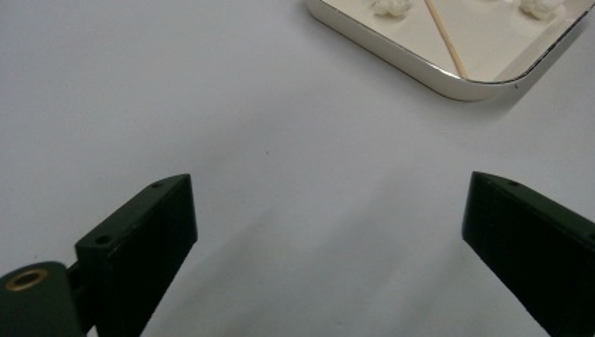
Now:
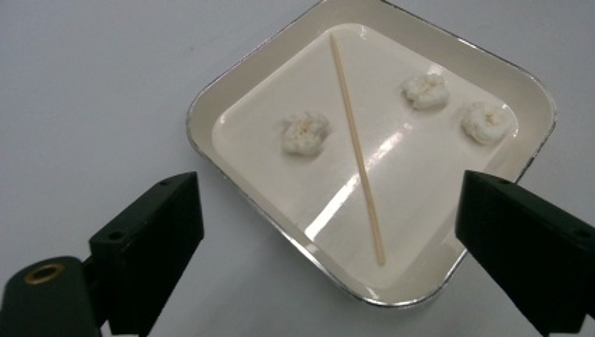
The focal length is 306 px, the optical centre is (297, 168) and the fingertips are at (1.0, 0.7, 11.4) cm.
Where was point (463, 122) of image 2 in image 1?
[522, 2]
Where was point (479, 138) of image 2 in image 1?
[537, 10]
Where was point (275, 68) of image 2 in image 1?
out of view
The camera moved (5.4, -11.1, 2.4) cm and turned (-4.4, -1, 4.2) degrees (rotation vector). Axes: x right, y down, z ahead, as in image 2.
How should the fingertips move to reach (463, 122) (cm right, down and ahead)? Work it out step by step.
Same point in image 1: (522, 2)
Lens distortion: small
With the camera's turn undone = (522, 2) rotated by (4.4, 1, -4.2) degrees = (527, -50)
Parallax in y = -50 − 122 = -172 px
Pixels from centre = -50 − 168 = -218 px
Depth = (focal length × move down − pixels from centre × move ahead) ÷ parallax = (306 × (-11.1) − (-218) × 2.4) ÷ (-172) = (-3396.6 − (-523.2)) ÷ (-172) = -2873.4 ÷ (-172) = 16.7 cm
Right of the camera = (x − centre x) × depth ÷ focal length = (463 − 297) × 16.7 ÷ 306 = 9.1 cm
Down from the camera = (y − centre y) × depth ÷ focal length = (122 − 168) × 16.7 ÷ 306 = -2.5 cm
From the fingertips = (right, down, depth) − fingertips = (9.1, -2.5, 16.7) − (1.0, 0.7, 11.4) = (8.1, -3.2, 5.3) cm
If I closed now, would that point be between the fingertips? no
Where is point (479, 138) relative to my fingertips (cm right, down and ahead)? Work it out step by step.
Same point in image 1: (537, 10)
Lens distortion: small
With the camera's turn undone = (537, 10) rotated by (4.4, 1, -4.2) degrees = (543, -42)
Parallax in y = -42 − 138 = -180 px
Pixels from centre = -42 − 168 = -210 px
Depth = (focal length × move down − pixels from centre × move ahead) ÷ parallax = (306 × (-11.1) − (-210) × 2.4) ÷ (-180) = (-3396.6 − (-504)) ÷ (-180) = -2892.6 ÷ (-180) = 16.1 cm
Right of the camera = (x − centre x) × depth ÷ focal length = (479 − 297) × 16.1 ÷ 306 = 9.6 cm
Down from the camera = (y − centre y) × depth ÷ focal length = (138 − 168) × 16.1 ÷ 306 = -1.6 cm
From the fingertips = (right, down, depth) − fingertips = (9.6, -1.6, 16.1) − (1.0, 0.7, 11.4) = (8.6, -2.3, 4.7) cm
If I closed now, would that point be between the fingertips? no
